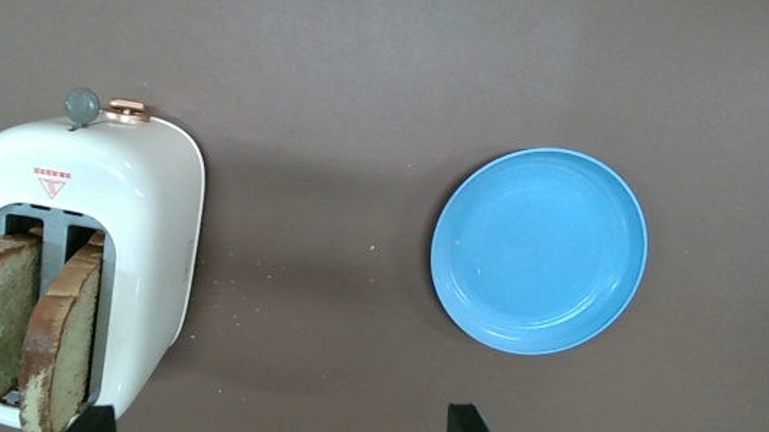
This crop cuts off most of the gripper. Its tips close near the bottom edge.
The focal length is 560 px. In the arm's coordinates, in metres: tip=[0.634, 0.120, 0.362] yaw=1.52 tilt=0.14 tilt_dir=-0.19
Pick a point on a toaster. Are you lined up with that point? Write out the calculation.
Toaster: at (129, 221)
Going straight down, the gripper lands at: (316, 180)
Error right in the image ≈ -0.118 m
Error up in the image ≈ 0.005 m (measured parallel to the ground, though from here the point appears below the landing spot)
Image right, in the arm's axes = (cos(yaw), sin(yaw)) = (cos(1.52), sin(1.52)) = (0.051, 0.999)
Image up, in the arm's axes = (-sin(yaw), cos(yaw)) = (-0.999, 0.051)
Move = error right · image right + error up · image up = -0.118 · (0.051, 0.999) + 0.005 · (-0.999, 0.051) = (-0.011, -0.118) m
New position = tip + move = (0.634, 0.120) + (-0.011, -0.118) = (0.623, 0.002) m
Length of the move = √((-0.011)² + (-0.118)²) = 0.119 m
Lined up (within 0.02 m)? 0.119 ≥ 0.02, so no
